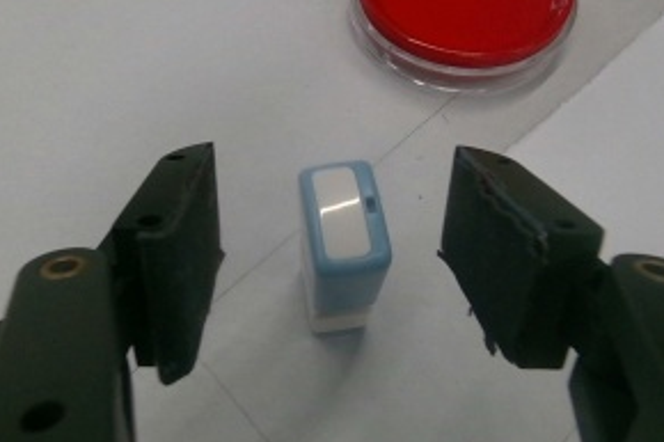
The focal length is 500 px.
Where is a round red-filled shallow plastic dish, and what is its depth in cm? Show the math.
Position in the image: (459, 19)
Opposite edges: (353, 24), (571, 24)
Size in pixels = 571 - 353 = 218 px
Actual size ≈ 7.4 cm
Distance from the camera = focal length · actual size / size in pixels = 500 · 7.4 / 218 = 17.0 cm
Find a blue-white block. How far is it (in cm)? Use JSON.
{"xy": [344, 227], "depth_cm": 9.0}
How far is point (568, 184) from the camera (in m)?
0.16
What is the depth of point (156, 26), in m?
0.19
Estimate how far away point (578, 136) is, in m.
0.17
